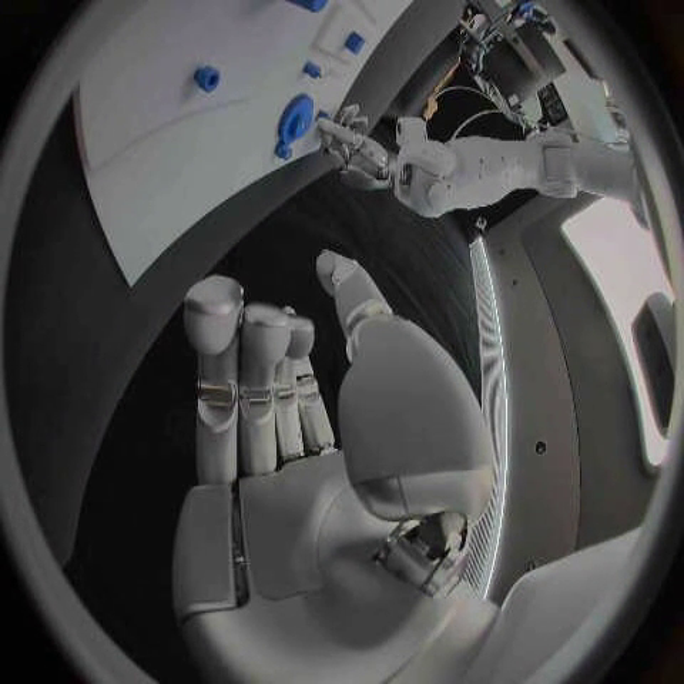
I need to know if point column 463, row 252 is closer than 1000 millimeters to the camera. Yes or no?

no

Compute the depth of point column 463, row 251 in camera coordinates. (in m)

2.181

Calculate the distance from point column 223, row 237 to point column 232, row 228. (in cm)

2.3

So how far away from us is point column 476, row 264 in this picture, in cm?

225.9

